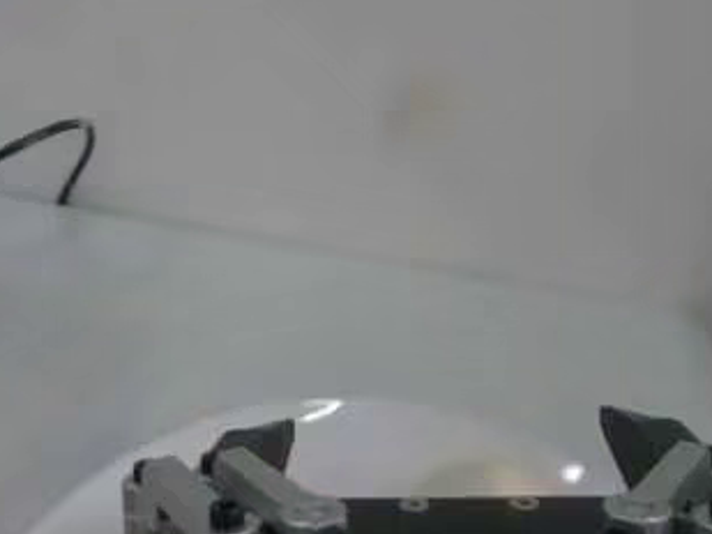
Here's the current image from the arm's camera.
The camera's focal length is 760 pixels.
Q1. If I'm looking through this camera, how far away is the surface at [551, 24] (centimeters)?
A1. 56cm

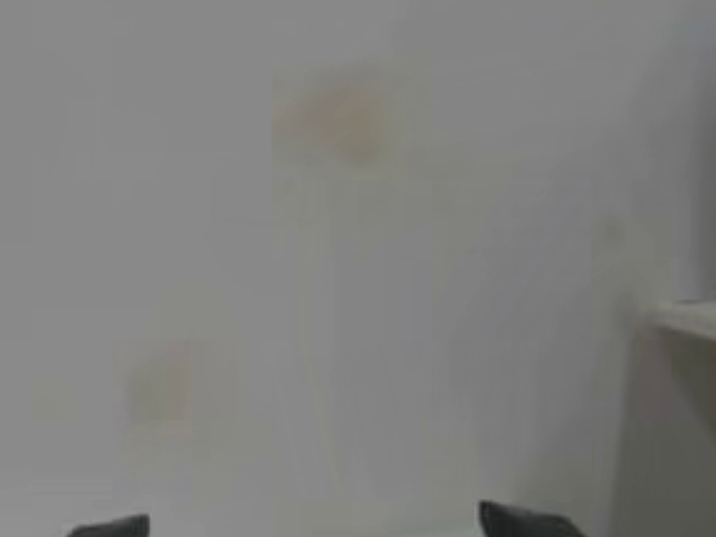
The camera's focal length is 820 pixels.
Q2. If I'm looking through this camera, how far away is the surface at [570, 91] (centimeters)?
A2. 66cm

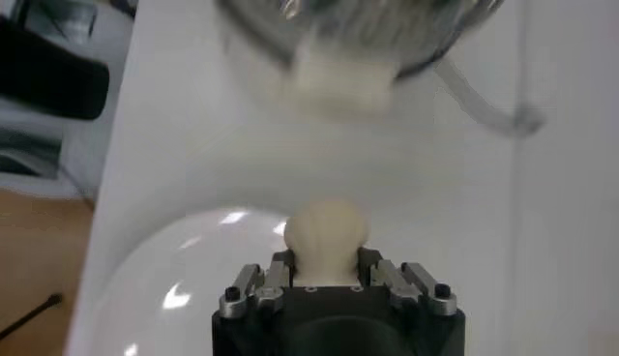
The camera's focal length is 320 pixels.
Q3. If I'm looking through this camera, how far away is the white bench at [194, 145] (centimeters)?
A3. 42cm

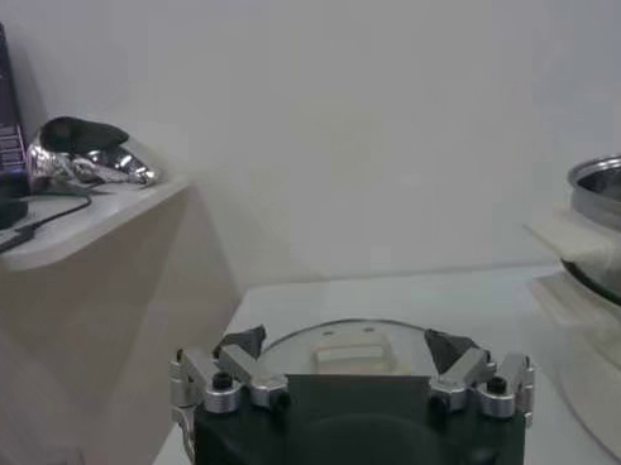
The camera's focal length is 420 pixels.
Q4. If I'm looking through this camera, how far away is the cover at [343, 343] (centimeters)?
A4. 43cm

